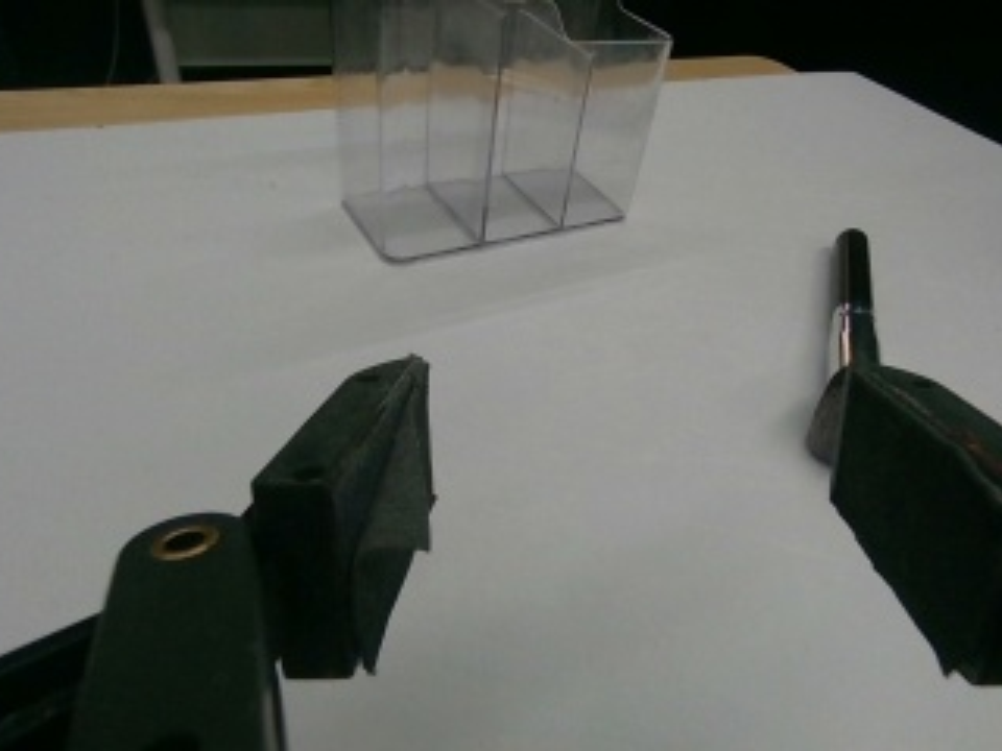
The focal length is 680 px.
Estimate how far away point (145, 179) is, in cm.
29.5
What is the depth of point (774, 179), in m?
0.412
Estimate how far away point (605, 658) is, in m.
0.169
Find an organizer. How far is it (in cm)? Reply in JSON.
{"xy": [499, 89], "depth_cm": 24.6}
